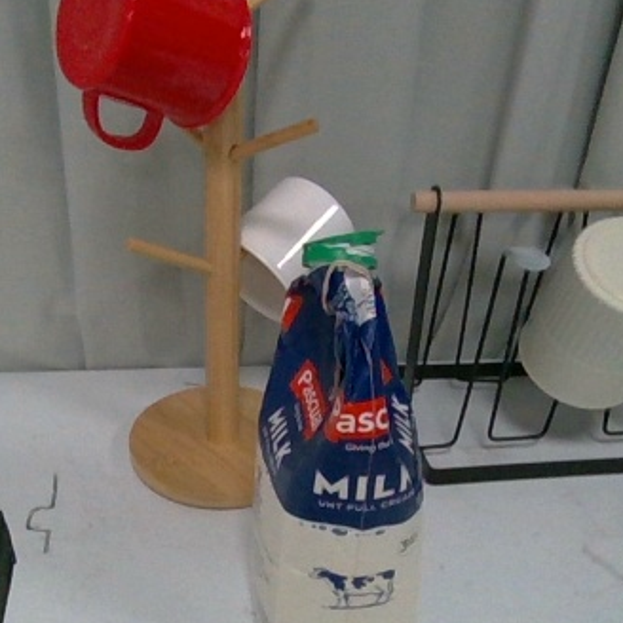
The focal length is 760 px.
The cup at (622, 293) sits 37 cm from the gripper's fingertips.
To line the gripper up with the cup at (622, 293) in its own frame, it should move 20 cm to the right and 10 cm down.
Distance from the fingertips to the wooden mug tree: 42 cm.
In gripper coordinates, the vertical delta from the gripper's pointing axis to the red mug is 3 cm up.
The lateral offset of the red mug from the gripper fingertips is 5 cm to the left.
